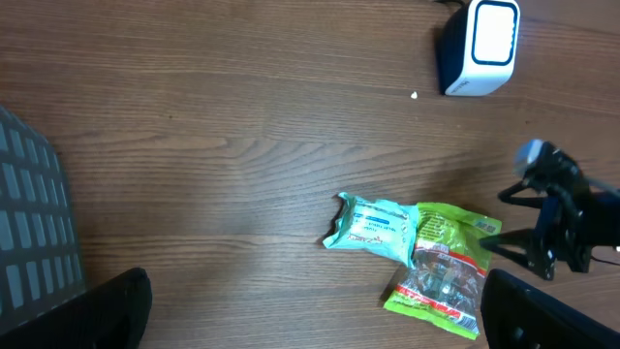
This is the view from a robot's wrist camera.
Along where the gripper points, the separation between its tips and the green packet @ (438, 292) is 23 centimeters.
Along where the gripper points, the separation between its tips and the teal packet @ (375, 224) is 25 centimeters.
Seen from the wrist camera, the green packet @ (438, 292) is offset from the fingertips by 16 centimeters to the right.
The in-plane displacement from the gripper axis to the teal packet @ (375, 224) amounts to 8 centimeters to the right and 15 centimeters down.
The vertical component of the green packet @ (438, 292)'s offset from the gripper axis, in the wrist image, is 24 centimeters down.
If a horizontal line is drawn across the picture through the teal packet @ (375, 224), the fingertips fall below it.
